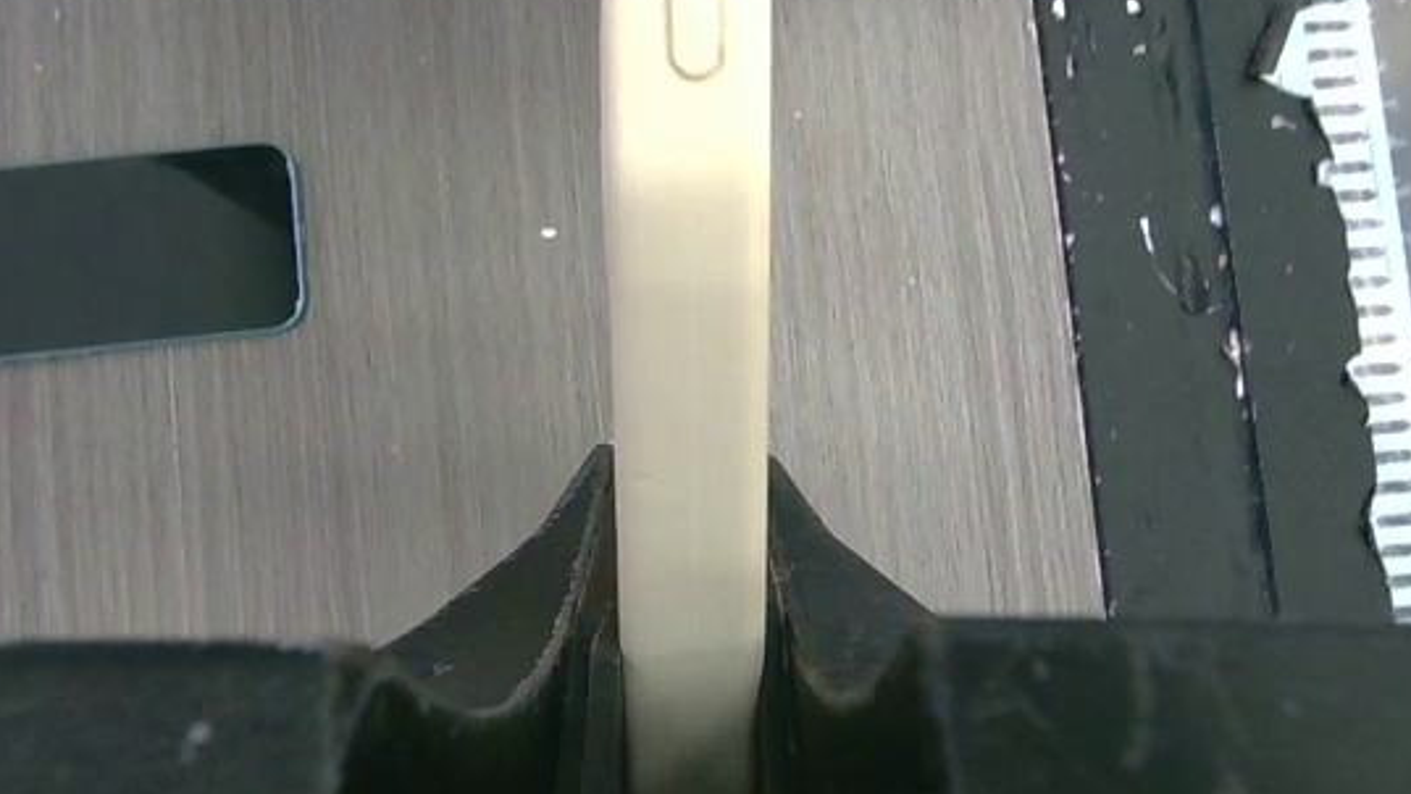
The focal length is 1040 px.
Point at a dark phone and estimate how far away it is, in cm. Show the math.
Pixel: (143, 248)
Edge pixels: (87, 162), (105, 348)
Span in pixels = sqrt((105 - 87)**2 + (348 - 162)**2) = 187 px
Real span ~ 6.9 cm
Depth = focal length * real span / span in pixels = 1040 * 6.9 / 187 = 38.4 cm
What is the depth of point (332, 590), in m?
0.37
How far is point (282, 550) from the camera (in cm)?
36.9
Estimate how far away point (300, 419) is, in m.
0.37
